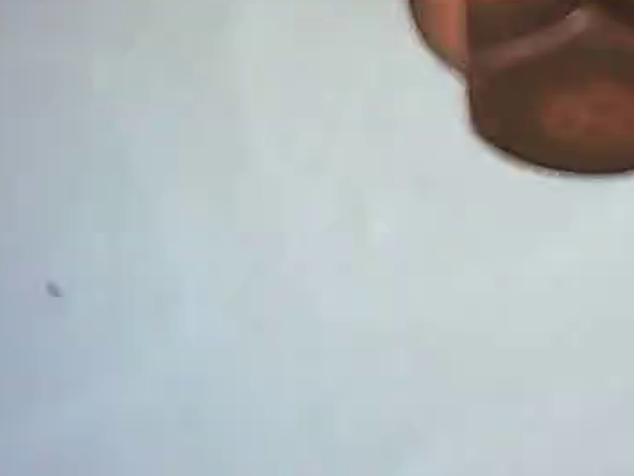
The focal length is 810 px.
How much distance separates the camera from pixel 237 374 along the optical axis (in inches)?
11.33

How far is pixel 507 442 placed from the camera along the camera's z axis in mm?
272

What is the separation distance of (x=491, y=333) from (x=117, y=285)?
13.0 centimetres

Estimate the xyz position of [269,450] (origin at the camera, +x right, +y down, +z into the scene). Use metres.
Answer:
(-0.016, 0.073, 0.290)

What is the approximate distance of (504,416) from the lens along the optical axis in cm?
27.0

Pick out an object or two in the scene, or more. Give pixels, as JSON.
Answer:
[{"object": "copper hex-head bolt", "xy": [590, 34]}]

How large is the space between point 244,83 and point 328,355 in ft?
0.315

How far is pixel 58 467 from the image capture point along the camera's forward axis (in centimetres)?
30.9

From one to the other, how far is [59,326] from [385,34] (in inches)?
6.07

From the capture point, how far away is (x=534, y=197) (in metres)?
0.255

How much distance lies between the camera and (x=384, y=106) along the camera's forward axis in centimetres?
25.9

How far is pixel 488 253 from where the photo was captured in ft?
0.857

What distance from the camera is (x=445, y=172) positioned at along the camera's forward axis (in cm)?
25.9

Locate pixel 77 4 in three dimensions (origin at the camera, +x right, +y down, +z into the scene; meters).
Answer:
(-0.080, -0.078, 0.273)

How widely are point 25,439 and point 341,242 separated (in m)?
0.138
